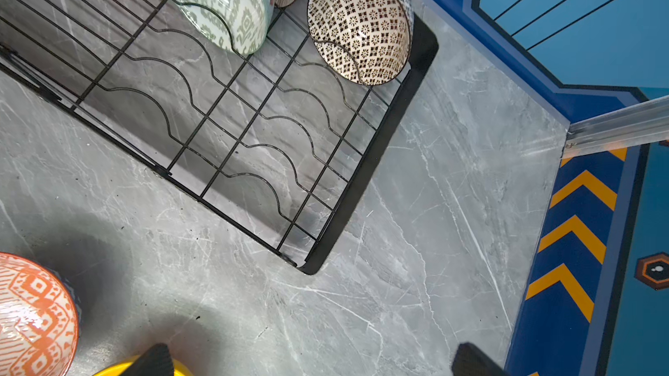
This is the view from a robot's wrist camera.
Query: Where would you grab the green-white bowl at (x=218, y=3), its left or right side, to pull it out toward the nearest side edge of the image? Answer in JSON.
Result: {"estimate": "left"}
Query: Suppose the green-white bowl at (x=218, y=3) gets bumped leftward in the photo. Does that move it toward the centre? Answer in JSON.
Result: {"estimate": "no"}
